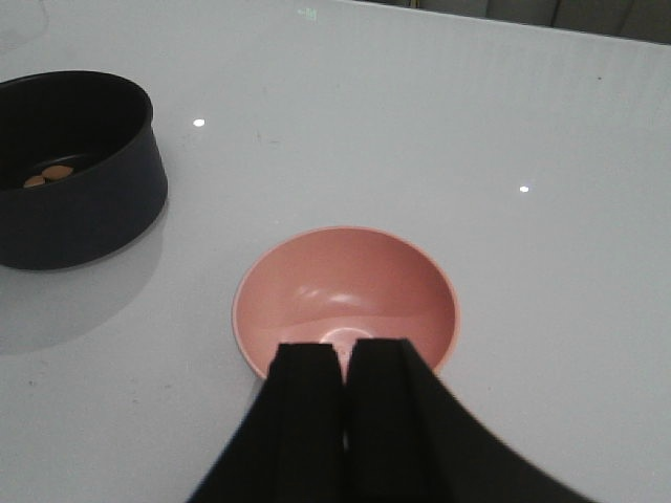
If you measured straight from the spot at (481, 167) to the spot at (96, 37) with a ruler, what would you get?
570 millimeters.
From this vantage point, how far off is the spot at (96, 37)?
727 millimeters.
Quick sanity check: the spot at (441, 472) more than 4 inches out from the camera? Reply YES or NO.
NO.
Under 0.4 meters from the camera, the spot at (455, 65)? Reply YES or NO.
NO.
